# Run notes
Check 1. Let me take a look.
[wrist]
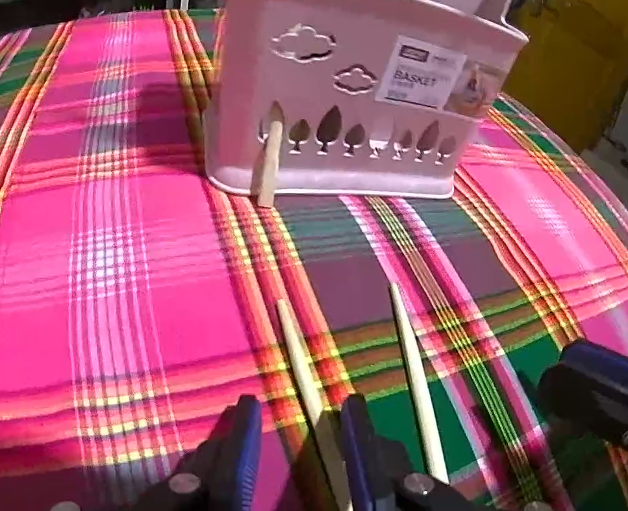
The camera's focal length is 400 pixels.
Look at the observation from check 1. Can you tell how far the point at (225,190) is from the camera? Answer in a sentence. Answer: The estimated depth of the point at (225,190) from the camera is 191 mm.
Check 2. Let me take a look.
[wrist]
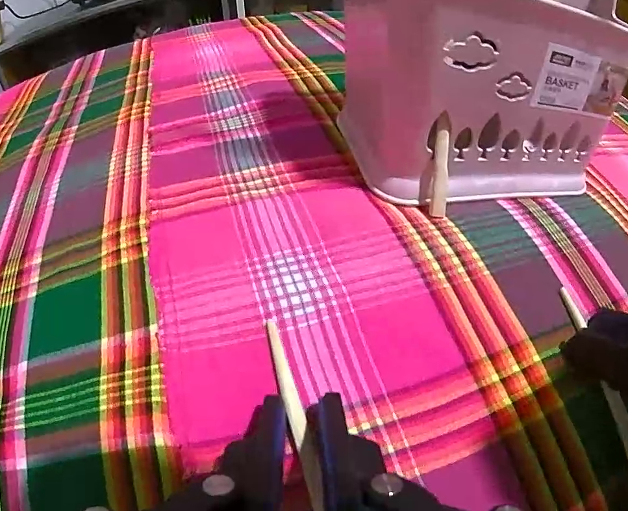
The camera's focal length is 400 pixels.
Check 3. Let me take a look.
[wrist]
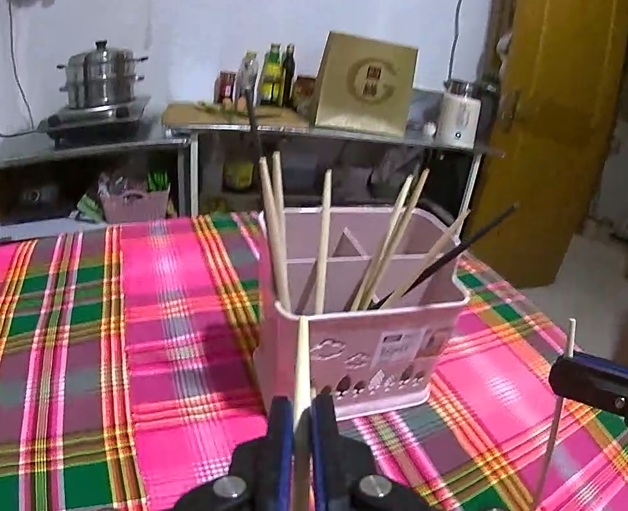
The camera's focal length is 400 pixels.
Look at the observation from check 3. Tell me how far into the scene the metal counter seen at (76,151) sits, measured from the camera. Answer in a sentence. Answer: The distance between the lens and the metal counter seen at (76,151) is 969 mm.
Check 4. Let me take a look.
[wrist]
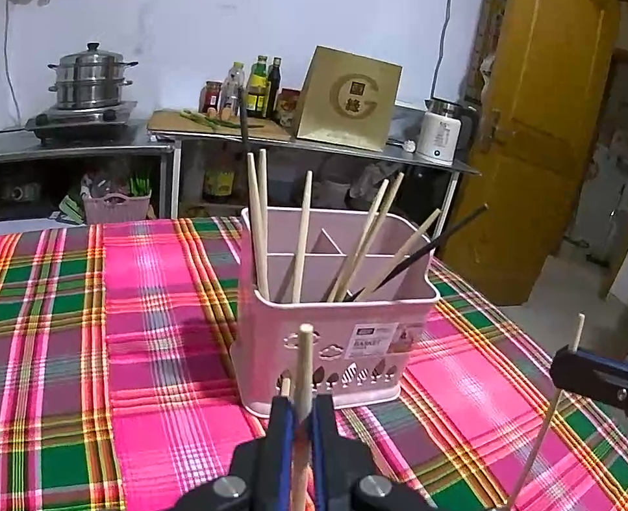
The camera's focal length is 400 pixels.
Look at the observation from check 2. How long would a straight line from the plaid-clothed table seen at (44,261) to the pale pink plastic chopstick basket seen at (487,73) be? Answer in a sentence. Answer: The actual distance between the plaid-clothed table seen at (44,261) and the pale pink plastic chopstick basket seen at (487,73) is close to 220 mm.
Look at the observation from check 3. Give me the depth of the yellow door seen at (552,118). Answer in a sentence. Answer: The yellow door seen at (552,118) appears at a camera distance of 1466 mm.
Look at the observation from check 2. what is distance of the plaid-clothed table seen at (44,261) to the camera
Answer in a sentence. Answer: Judging by eye, the plaid-clothed table seen at (44,261) is 166 mm from the camera.
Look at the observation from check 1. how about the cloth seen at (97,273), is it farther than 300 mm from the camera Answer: No.
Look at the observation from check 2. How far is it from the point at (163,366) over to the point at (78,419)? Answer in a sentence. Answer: A string stretched from the point at (163,366) to the point at (78,419) would measure 38 mm.
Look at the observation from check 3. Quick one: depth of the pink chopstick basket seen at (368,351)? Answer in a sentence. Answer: The distance from the camera to the pink chopstick basket seen at (368,351) is 276 mm.
